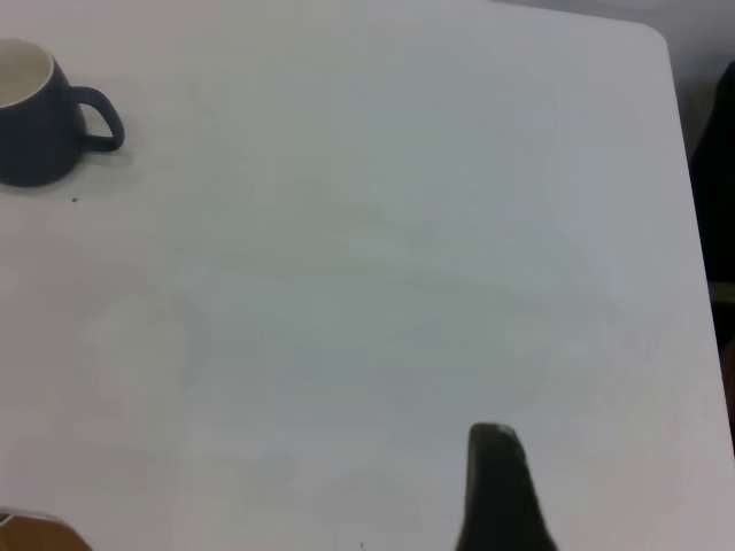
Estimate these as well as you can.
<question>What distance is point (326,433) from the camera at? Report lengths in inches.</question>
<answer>Around 18.7 in.</answer>
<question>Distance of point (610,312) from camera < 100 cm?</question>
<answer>Yes</answer>
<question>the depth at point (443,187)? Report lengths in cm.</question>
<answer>Maybe 59.1 cm.</answer>
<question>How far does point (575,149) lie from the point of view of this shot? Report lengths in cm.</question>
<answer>Somewhere near 62.2 cm.</answer>
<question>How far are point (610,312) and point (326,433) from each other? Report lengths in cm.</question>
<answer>The distance is about 23.7 cm.</answer>
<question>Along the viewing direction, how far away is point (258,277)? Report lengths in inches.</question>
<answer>Point (258,277) sits about 21.1 in away.</answer>
